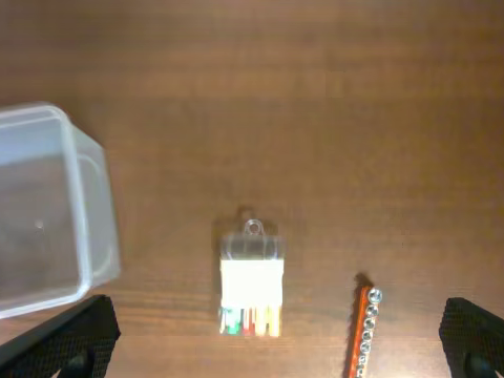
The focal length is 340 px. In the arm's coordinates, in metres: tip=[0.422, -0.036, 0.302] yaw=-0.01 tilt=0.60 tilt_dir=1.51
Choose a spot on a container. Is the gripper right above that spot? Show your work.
Container: at (29, 231)
Spot straight below the gripper: (266, 263)
Error right in the picture ≈ -0.280 m
Error up in the picture ≈ 0.032 m
Picture right, in the arm's axes = (cos(yaw), sin(yaw)) = (cos(-0.01), sin(-0.01)) = (1.000, -0.010)
Picture up, in the arm's axes = (-sin(yaw), cos(yaw)) = (0.010, 1.000)
Move = error right × picture right + error up × picture up = -0.280 × (1.000, -0.010) + 0.032 × (0.010, 1.000) = (-0.280, 0.035) m
Target = tip + move = (0.422, -0.036) + (-0.280, 0.035) = (0.142, -0.001) m
Distance to move = √((-0.280)² + 0.035²) = 0.282 m
Lined up (within 0.02 m)? 0.282 ≥ 0.02, so no
